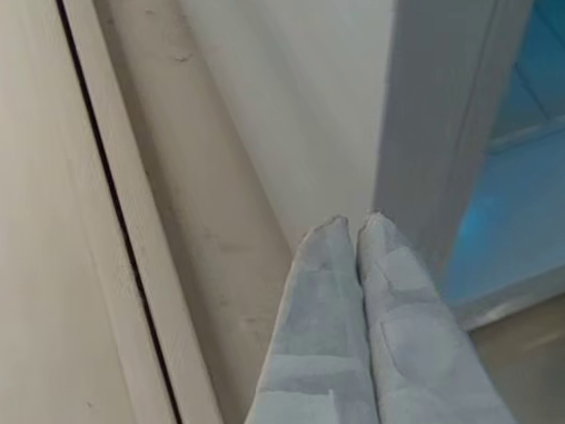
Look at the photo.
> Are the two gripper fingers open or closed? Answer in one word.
Closed
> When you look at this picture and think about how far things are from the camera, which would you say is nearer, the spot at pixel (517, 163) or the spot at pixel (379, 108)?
the spot at pixel (379, 108)
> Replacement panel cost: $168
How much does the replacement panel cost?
The replacement panel costs $168.
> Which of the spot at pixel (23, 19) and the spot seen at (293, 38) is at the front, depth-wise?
the spot seen at (293, 38)
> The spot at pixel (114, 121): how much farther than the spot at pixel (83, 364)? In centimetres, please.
approximately 5.3 cm
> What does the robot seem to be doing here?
reaching toward a pale panel's edge
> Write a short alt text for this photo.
Gripper fingertips near pale panels
